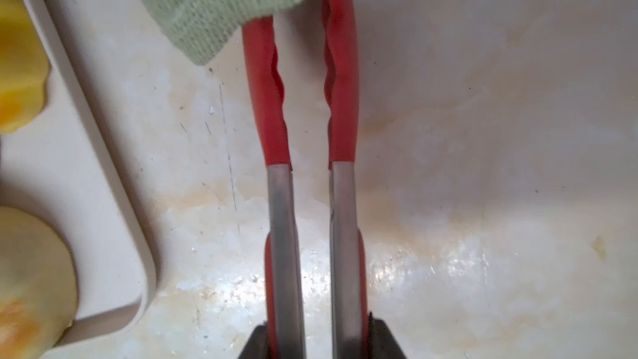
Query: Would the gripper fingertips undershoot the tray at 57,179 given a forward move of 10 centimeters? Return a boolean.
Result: False
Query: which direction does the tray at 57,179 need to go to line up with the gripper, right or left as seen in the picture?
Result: right
